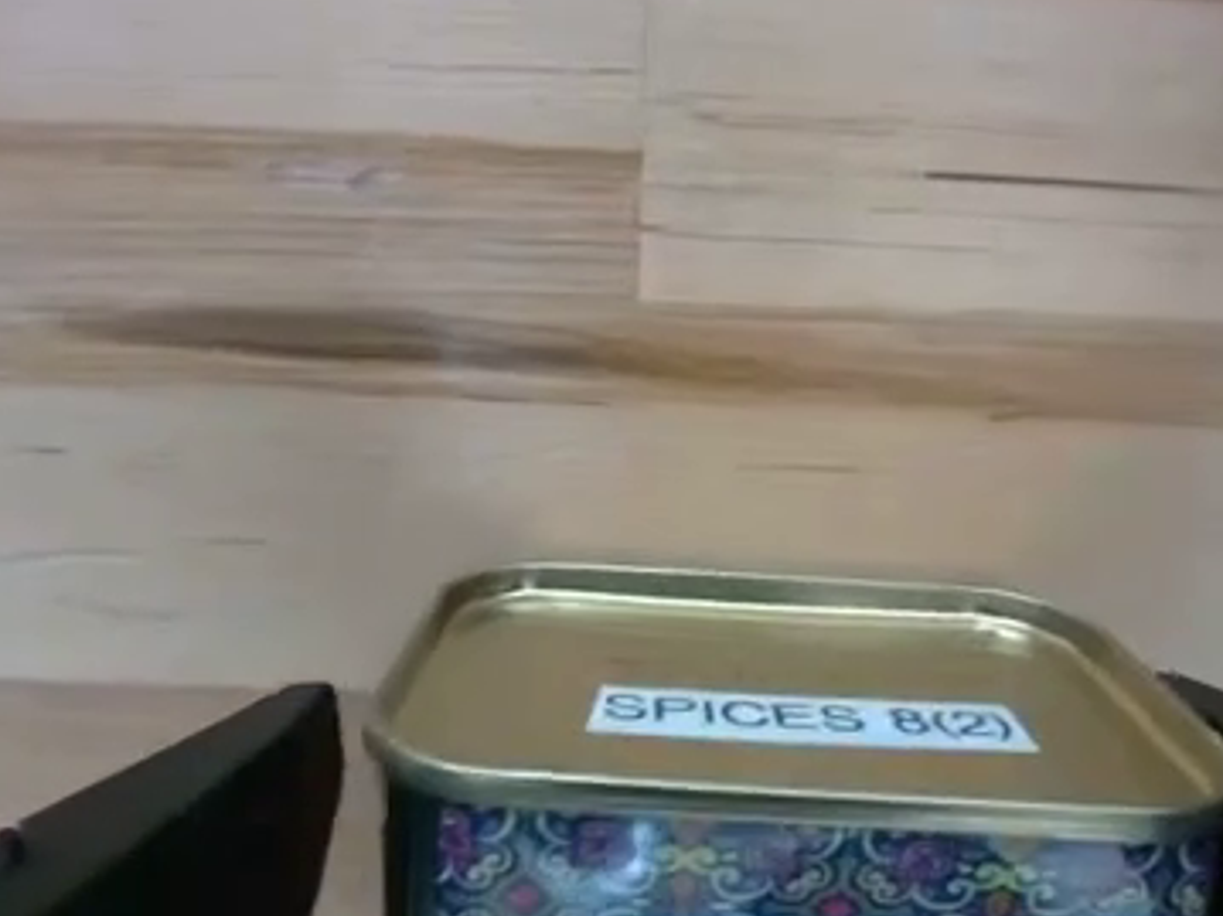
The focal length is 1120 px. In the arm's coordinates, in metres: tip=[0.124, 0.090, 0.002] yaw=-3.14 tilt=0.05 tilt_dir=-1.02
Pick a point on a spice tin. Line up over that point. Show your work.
Spice tin: pixel (809, 812)
Spot straight below the gripper: (763, 740)
Offset right in the picture ≈ 0.001 m
Offset up in the picture ≈ 0.010 m, after correcting for the viewing angle (in raw pixels, the point is below the landing spot)
Picture right, in the arm's axes = (cos(yaw), sin(yaw)) = (cos(-3.14), sin(-3.14)) = (-1.000, -0.002)
Picture up, in the arm's axes = (-sin(yaw), cos(yaw)) = (0.002, -1.000)
Move = offset right × picture right + offset up × picture up = 0.001 × (-1.000, -0.002) + 0.010 × (0.002, -1.000) = (-0.001, -0.010) m
Target = tip + move = (0.124, 0.090) + (-0.001, -0.010) = (0.123, 0.080) m
Length of the move = √((-0.001)² + (-0.010)²) = 0.010 m
Already lined up (within 0.02 m)? 0.010 < 0.02, so yes
